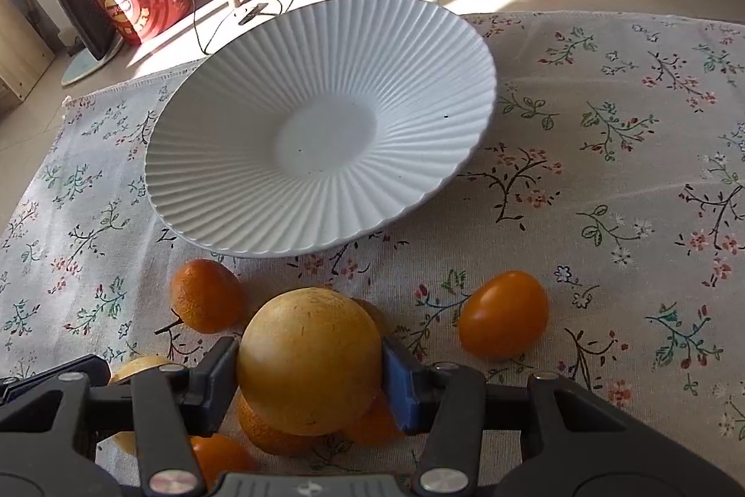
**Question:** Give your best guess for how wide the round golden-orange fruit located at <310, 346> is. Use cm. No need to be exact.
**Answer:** Around 4 centimetres across.

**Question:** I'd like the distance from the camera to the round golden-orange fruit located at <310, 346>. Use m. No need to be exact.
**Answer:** Maybe 0.12 metres.

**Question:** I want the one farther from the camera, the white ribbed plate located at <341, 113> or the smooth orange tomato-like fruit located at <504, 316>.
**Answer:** I think the white ribbed plate.

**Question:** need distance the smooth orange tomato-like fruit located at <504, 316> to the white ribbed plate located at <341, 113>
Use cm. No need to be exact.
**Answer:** approx 17 centimetres

